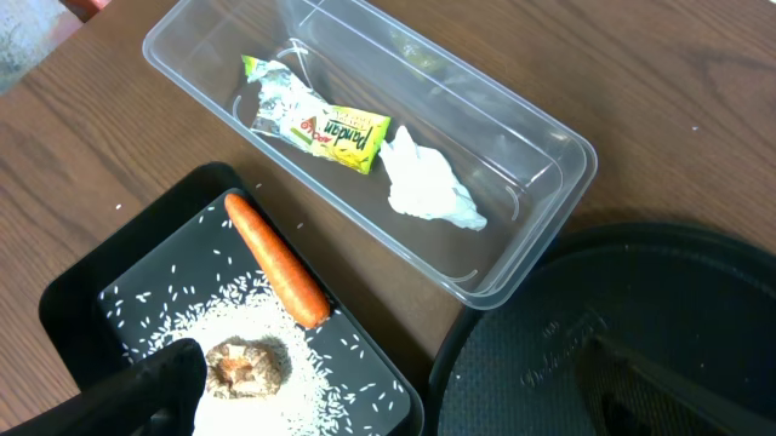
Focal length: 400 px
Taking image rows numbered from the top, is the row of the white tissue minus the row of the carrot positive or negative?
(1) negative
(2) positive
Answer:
1
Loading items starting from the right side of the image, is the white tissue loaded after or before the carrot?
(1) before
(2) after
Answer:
1
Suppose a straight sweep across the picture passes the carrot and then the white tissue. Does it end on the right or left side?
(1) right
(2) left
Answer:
1
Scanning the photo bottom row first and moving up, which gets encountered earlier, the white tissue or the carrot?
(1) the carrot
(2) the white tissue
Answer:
1
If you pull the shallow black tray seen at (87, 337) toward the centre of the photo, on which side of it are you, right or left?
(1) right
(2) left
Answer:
1
